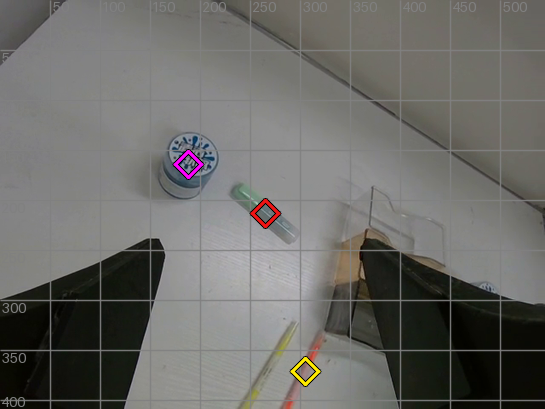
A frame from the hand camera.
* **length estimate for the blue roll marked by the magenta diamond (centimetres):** 9.0
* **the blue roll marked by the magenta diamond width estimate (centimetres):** 6.0
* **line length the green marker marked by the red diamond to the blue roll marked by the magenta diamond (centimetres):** 14.1
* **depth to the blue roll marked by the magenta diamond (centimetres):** 39.6
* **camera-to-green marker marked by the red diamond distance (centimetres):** 48.9
